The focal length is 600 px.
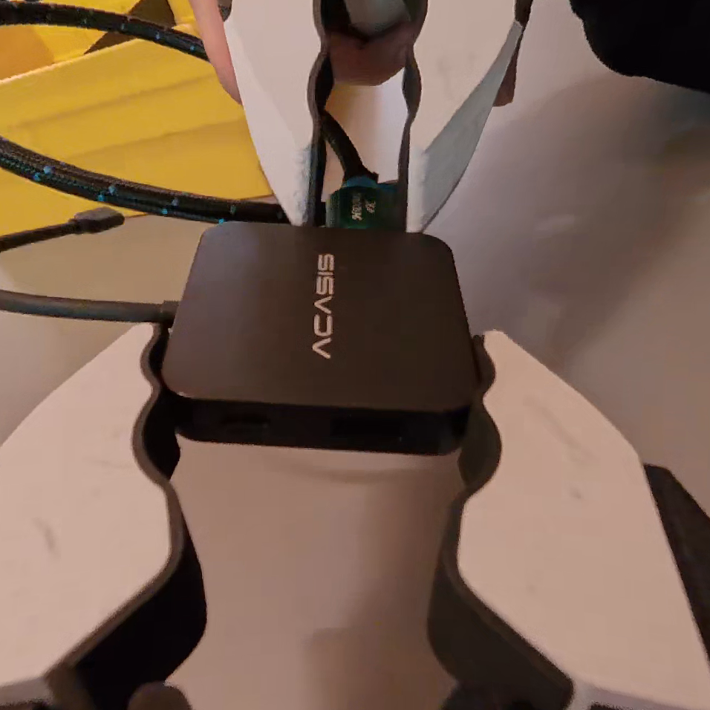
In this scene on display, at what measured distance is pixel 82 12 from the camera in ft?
0.67

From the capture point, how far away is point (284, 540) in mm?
204

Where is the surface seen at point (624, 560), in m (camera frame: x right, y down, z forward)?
(0.033, 0.026, 0.075)

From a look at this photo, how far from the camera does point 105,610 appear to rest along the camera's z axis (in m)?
0.06

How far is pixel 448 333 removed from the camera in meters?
0.12

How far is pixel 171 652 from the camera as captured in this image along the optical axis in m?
0.07

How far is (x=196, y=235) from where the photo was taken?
14.15 inches

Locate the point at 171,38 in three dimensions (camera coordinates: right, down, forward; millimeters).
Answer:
(-65, -107, 208)

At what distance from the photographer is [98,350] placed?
1.018ft

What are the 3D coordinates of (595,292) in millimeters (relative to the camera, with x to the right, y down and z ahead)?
(91, -23, 240)

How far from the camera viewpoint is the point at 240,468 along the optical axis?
0.757ft

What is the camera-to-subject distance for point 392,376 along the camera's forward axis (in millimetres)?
113

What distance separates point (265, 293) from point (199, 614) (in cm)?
7.1
